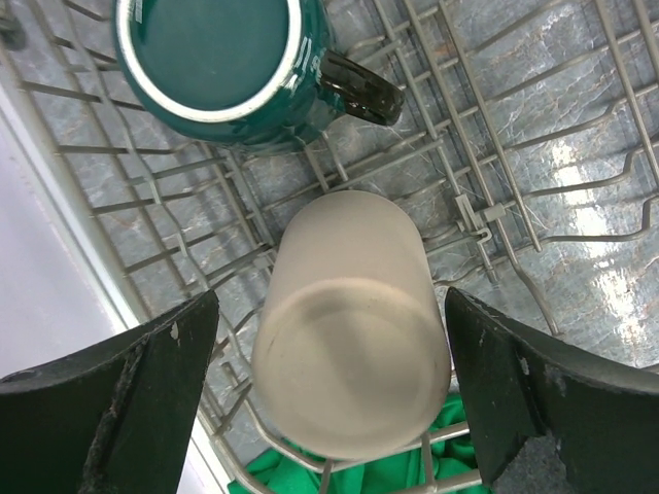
Which side border of the image, right or left, has more space between it and the dark green mug?
[A] left
[B] right
Answer: [B] right
If you scanned the image starting at its left edge, which would you reach last, the beige cup or the dark green mug?
[A] the dark green mug
[B] the beige cup
Answer: [B] the beige cup
Suppose the picture is drawn on a screen starting at its top row. Which shows up first, the dark green mug or the beige cup?
[A] the dark green mug
[B] the beige cup
Answer: [A] the dark green mug
